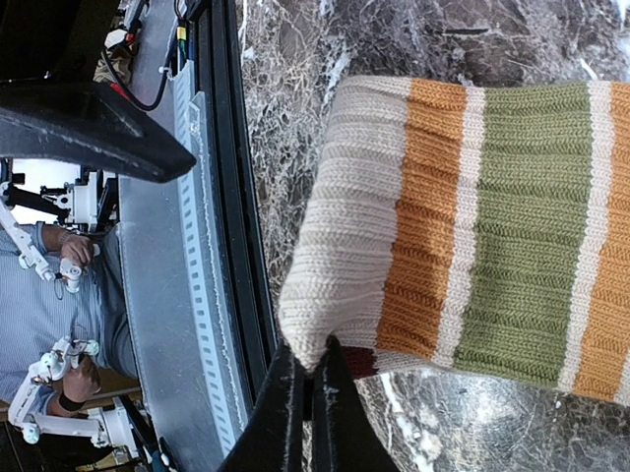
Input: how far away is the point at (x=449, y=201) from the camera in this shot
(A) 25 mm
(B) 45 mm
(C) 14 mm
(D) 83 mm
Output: D
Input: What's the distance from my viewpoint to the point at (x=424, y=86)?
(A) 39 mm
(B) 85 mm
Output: B
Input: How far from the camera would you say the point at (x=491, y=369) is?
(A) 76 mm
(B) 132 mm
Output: A
